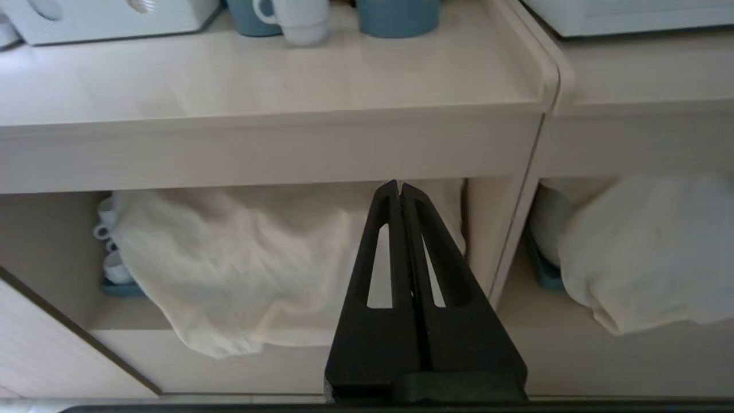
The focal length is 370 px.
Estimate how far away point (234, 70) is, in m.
0.466
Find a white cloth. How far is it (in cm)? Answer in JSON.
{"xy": [238, 251], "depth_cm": 70.6}
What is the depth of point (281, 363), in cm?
84.9
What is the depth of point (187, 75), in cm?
46.6
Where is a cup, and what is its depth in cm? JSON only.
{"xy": [312, 29], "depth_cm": 49.1}
